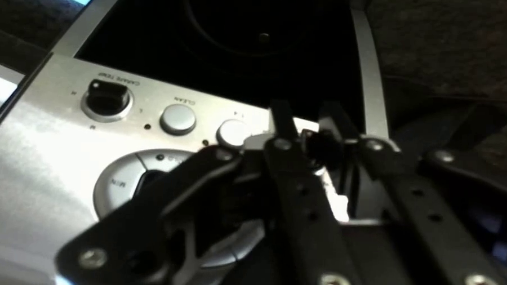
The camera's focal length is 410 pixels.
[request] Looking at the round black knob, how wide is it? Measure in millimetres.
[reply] 19 mm
